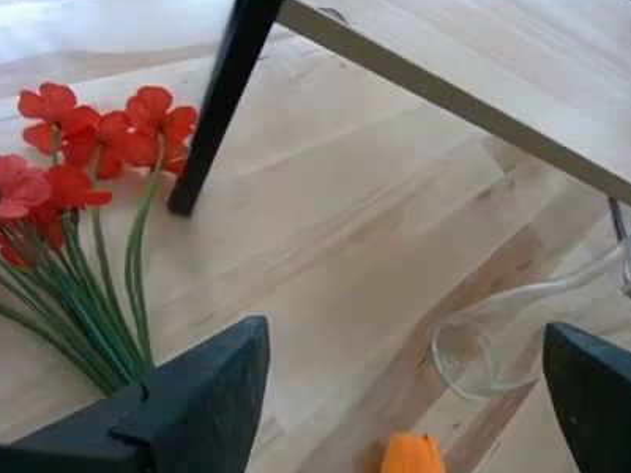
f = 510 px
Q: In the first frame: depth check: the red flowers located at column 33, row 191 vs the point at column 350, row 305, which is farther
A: the point at column 350, row 305
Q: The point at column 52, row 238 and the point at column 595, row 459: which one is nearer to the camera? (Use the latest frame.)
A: the point at column 595, row 459
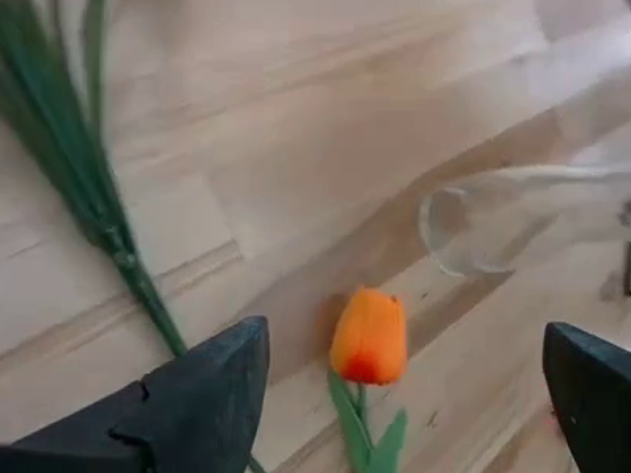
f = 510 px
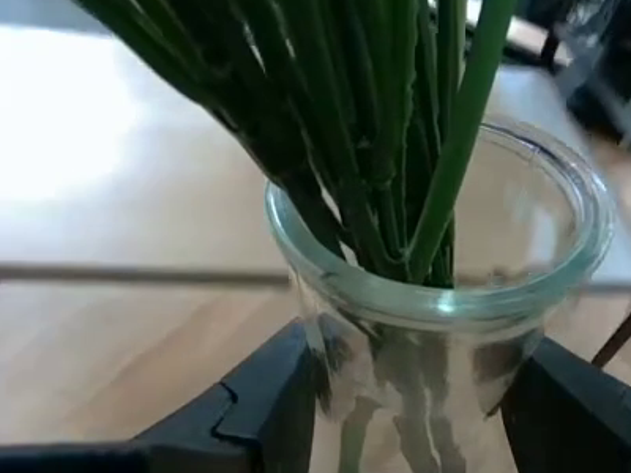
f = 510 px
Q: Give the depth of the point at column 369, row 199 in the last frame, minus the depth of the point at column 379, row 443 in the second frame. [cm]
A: -18.7 cm
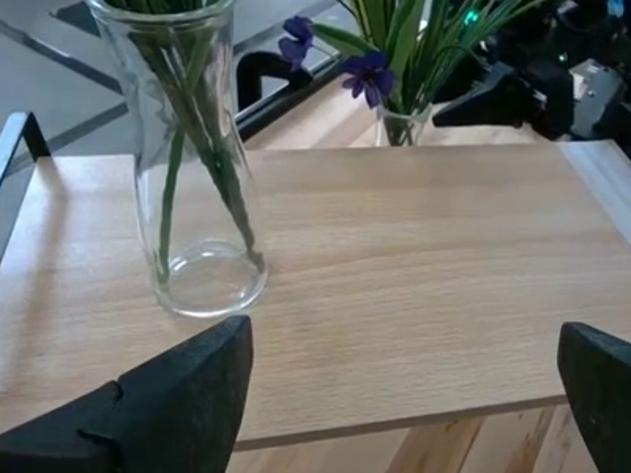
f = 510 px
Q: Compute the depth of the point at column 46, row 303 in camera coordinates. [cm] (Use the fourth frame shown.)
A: 25.7 cm
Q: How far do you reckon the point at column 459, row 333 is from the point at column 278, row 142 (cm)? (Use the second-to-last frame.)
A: 3.5 cm
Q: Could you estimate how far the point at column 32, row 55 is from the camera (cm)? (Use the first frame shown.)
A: 30.1 cm
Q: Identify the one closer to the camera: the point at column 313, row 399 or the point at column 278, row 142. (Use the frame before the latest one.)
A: the point at column 278, row 142
